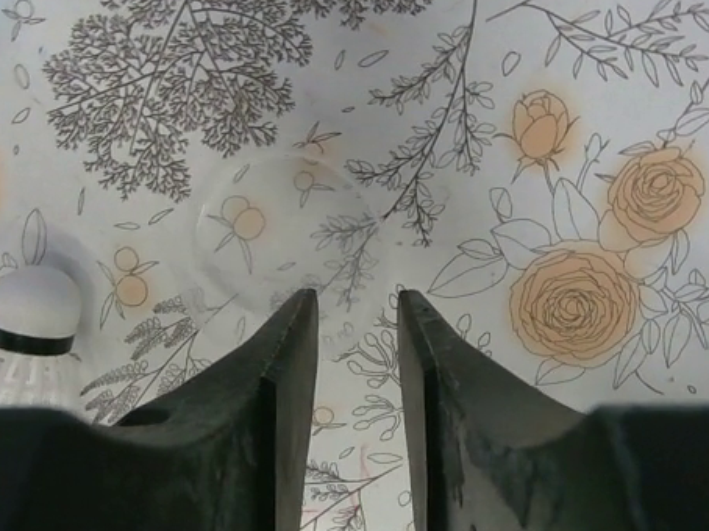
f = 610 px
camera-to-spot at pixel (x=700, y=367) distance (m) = 0.19
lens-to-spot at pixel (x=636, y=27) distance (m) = 0.16
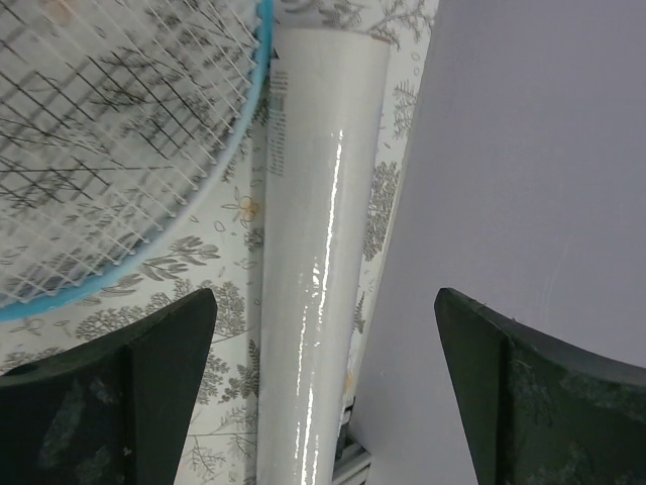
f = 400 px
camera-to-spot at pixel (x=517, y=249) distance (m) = 0.34
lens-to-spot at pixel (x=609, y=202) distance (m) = 0.29
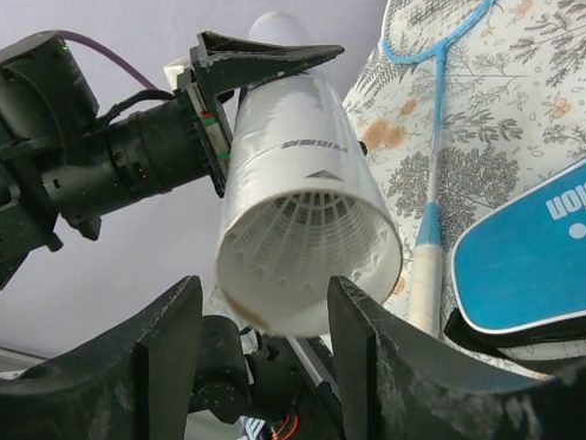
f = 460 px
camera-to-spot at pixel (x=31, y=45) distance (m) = 0.26
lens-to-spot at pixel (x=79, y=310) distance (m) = 0.71
